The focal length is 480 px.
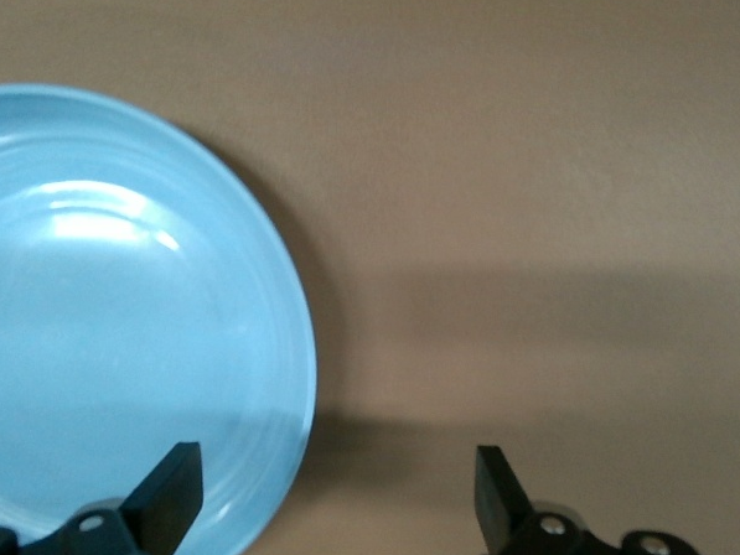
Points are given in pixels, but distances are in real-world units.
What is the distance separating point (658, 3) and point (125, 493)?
11.30 inches

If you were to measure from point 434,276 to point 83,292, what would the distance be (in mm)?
140

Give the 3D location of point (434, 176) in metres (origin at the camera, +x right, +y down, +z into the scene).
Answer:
(0.025, -0.040, 0.189)

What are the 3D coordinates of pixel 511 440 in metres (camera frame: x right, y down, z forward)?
(0.059, 0.068, 0.198)

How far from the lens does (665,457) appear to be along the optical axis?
7.78 inches

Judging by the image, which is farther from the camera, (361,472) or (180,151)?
(361,472)

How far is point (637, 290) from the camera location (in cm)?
19.1

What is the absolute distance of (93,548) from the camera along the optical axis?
0.10m

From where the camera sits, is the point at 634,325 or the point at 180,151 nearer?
the point at 180,151

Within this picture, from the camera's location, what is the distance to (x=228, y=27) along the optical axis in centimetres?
18.6

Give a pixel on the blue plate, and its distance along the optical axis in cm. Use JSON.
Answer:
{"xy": [113, 357], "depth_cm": 19.3}

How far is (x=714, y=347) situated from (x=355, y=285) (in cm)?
14.9

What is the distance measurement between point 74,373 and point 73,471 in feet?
0.14

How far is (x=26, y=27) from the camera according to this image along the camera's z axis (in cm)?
18.7

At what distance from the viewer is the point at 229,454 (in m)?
0.19

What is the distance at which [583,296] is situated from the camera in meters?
0.19

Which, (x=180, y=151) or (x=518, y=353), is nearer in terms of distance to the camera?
(x=180, y=151)

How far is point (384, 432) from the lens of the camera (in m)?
0.20
